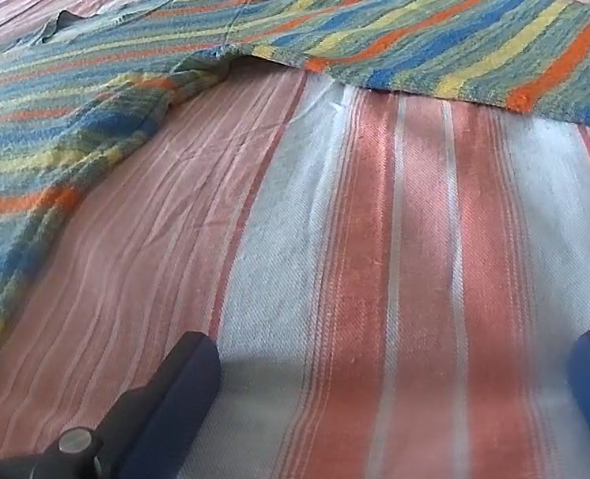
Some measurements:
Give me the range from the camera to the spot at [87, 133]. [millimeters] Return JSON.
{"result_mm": 196}
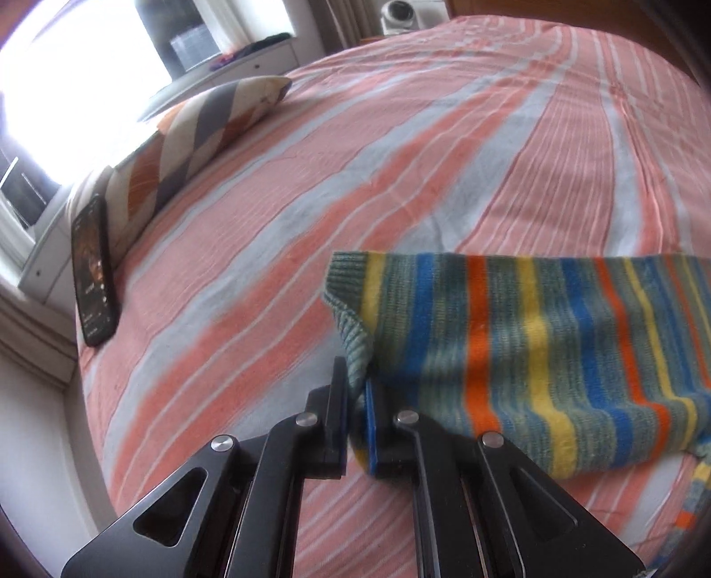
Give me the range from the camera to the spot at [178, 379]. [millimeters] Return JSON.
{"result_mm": 125}
